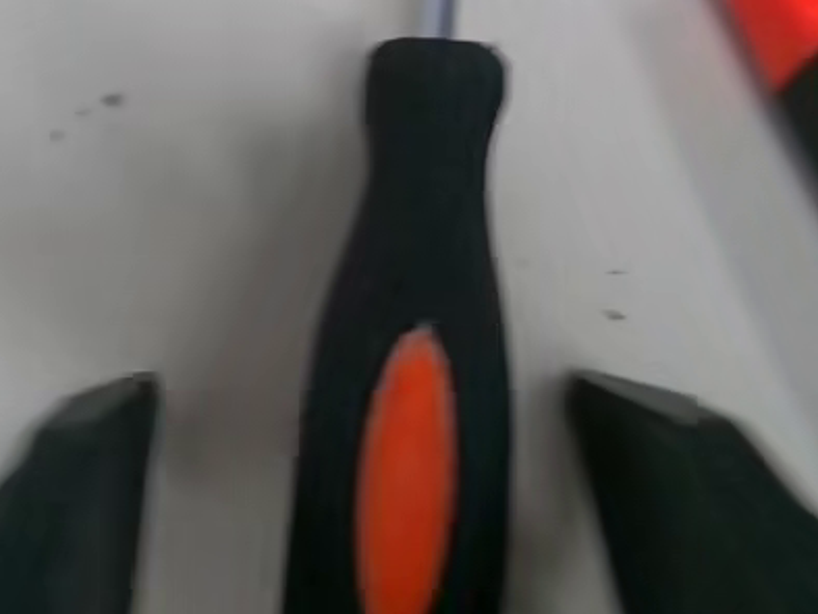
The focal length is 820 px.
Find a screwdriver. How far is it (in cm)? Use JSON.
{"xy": [397, 461], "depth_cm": 8.3}
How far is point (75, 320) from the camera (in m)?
0.100
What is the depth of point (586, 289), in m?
0.100
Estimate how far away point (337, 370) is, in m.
0.089
